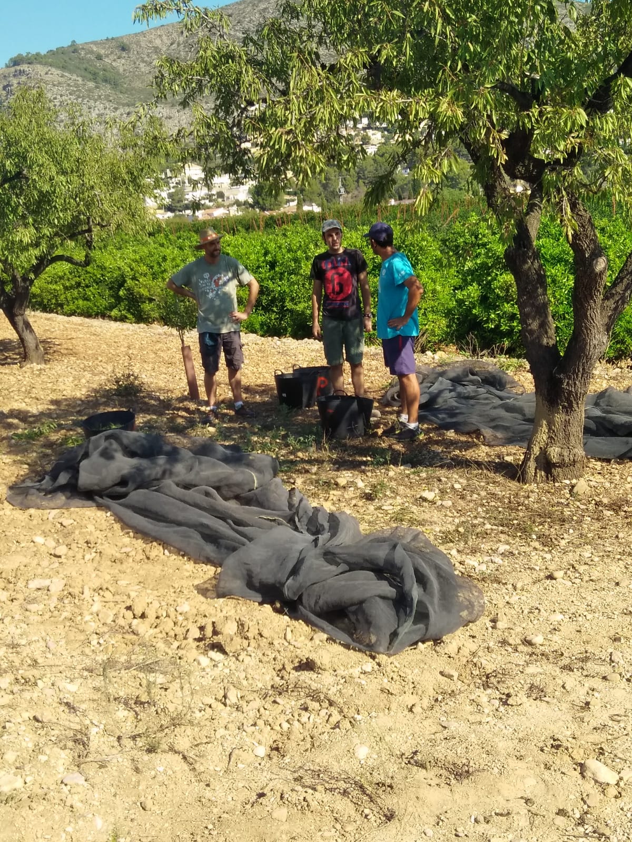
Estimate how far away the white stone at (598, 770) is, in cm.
294.5
